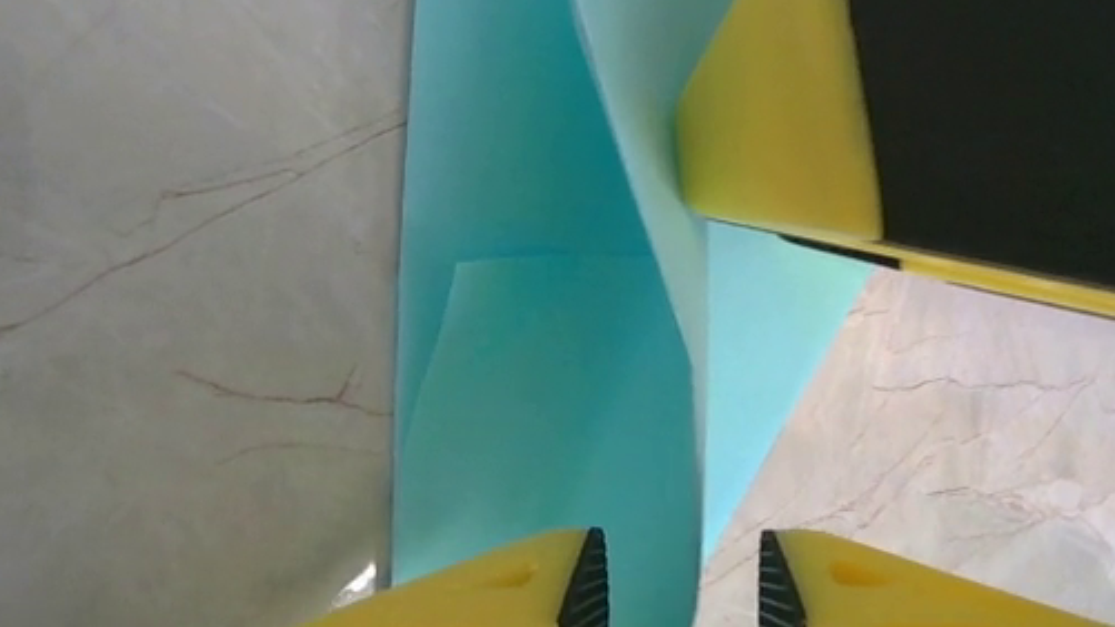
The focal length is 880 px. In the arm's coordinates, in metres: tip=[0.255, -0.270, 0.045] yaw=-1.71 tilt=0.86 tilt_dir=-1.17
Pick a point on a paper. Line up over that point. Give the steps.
Paper: at (535, 152)
Spot straight below the gripper: (533, 511)
Error right in the image ~ 0.001 m
Error up in the image ~ 0.046 m
Image right, in the arm's axes = (cos(yaw), sin(yaw)) = (cos(-1.71), sin(-1.71)) = (-0.139, -0.990)
Image up, in the arm's axes = (-sin(yaw), cos(yaw)) = (0.990, -0.139)
Move = error right * image right + error up * image up = 0.001 * (-0.139, -0.990) + 0.046 * (0.990, -0.139) = (0.045, -0.007) m
New position = tip + move = (0.255, -0.270) + (0.045, -0.007) = (0.300, -0.277) m
Distance to move = sqrt(0.045**2 + (-0.007)**2) = 0.046 m
Lined up before moving (within 0.02 m)? 0.046 >= 0.02, so no
